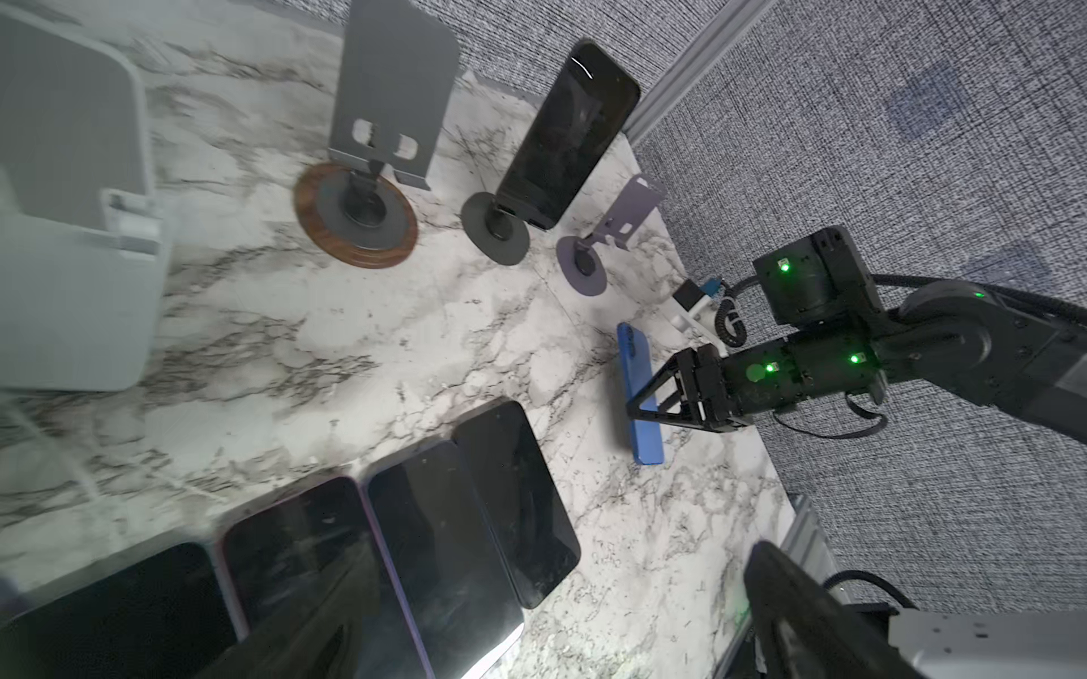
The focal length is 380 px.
If a loop walks image rows from top to bottom, which of the black phone at x=567, y=134 or the blue phone at x=647, y=443 does it hit first?
=> the black phone
If you read the image row by row starting at the bottom edge, which of the blue phone at x=647, y=443 or the black phone at x=567, y=134 comes up first?
=> the blue phone
